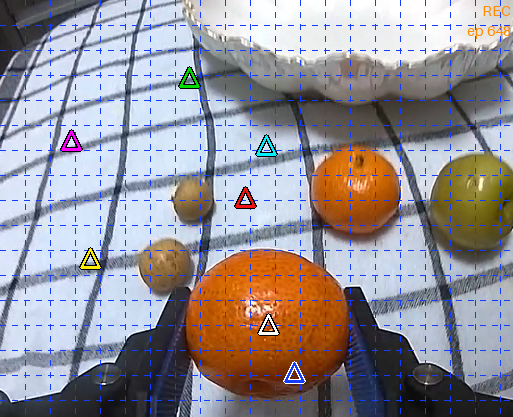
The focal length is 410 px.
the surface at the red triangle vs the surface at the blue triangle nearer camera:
the surface at the blue triangle
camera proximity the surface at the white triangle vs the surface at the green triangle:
the surface at the white triangle
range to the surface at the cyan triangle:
26.4 centimeters
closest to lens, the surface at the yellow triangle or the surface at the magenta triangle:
the surface at the yellow triangle
